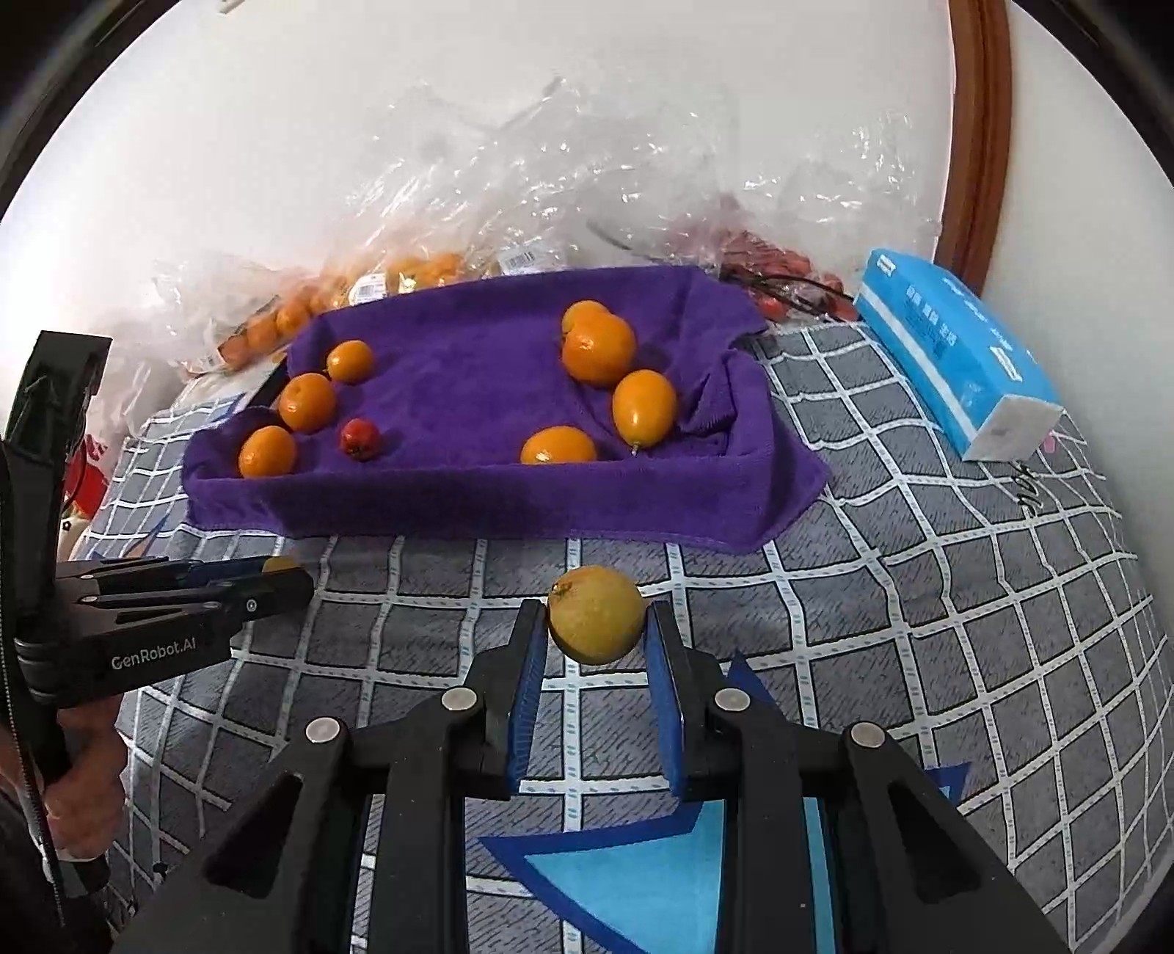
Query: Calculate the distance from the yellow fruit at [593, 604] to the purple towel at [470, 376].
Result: 21.9cm
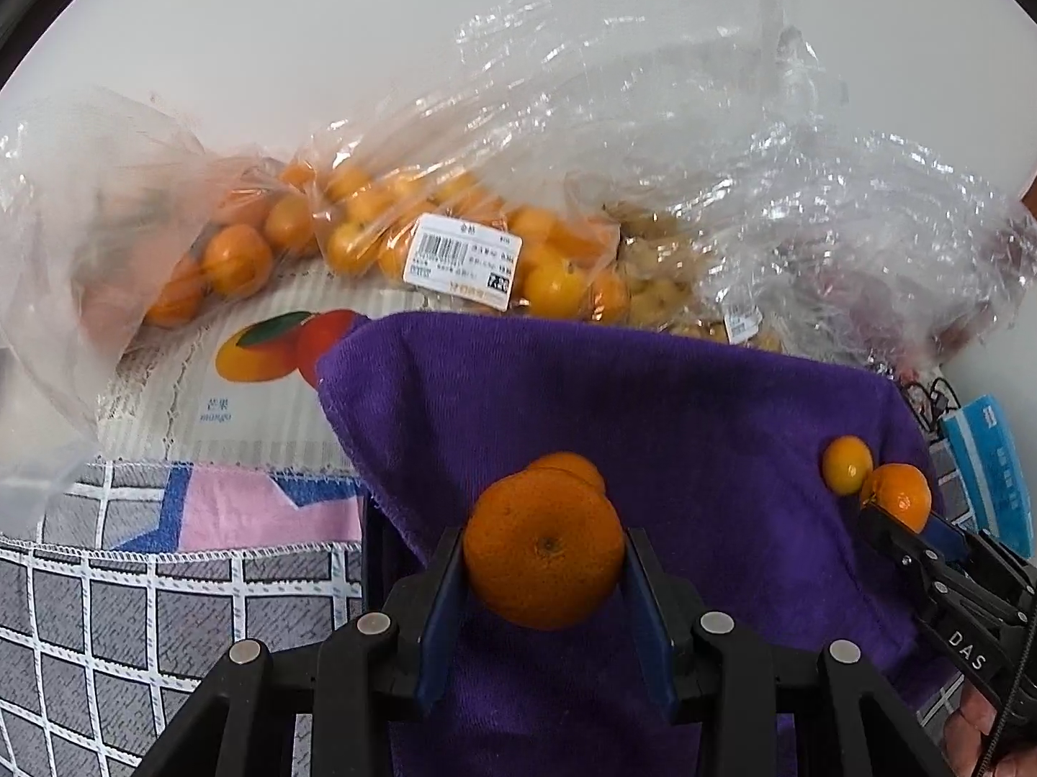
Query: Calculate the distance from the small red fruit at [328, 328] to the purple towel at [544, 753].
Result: 20.2cm
